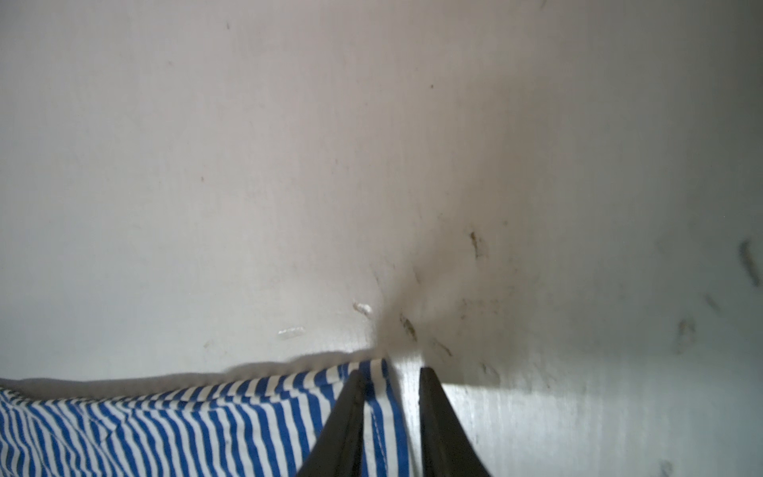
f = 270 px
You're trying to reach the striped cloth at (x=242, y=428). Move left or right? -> left
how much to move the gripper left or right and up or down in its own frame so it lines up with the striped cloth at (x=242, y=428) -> 6.7 cm left, then 4.5 cm down
